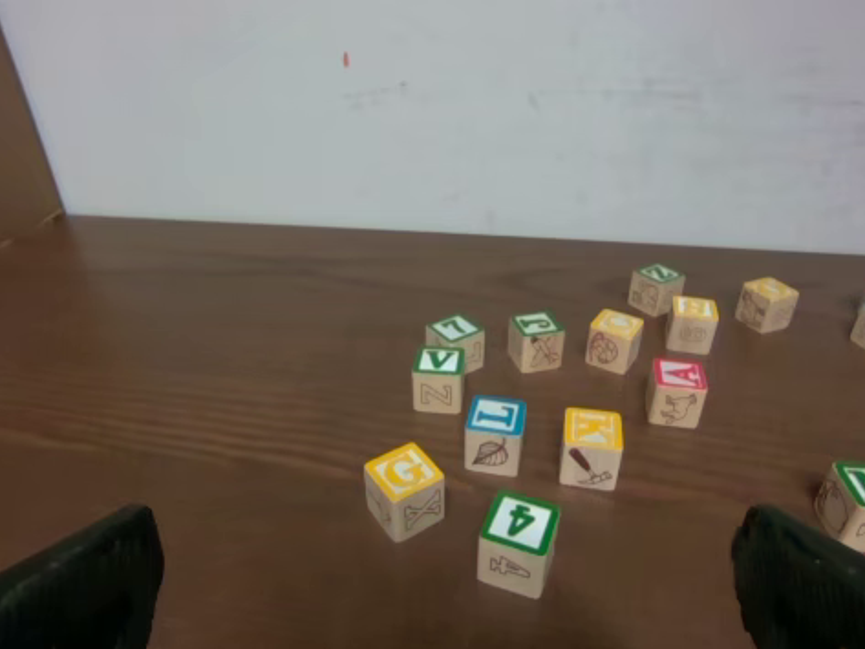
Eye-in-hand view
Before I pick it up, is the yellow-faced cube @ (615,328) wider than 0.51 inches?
yes

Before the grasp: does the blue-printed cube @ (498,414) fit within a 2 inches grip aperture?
yes

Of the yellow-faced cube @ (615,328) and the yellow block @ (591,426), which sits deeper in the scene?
yellow-faced cube

